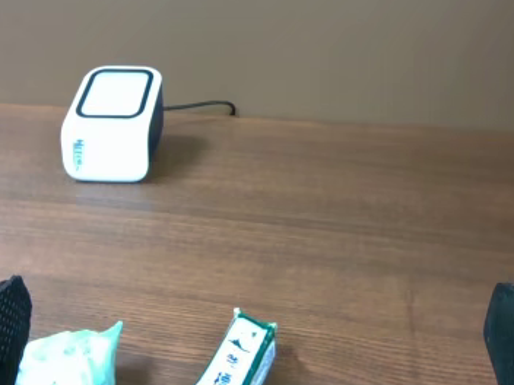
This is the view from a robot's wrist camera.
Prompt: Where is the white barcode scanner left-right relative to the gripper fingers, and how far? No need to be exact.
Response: 15cm left.

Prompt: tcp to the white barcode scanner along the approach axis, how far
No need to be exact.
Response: 36cm.

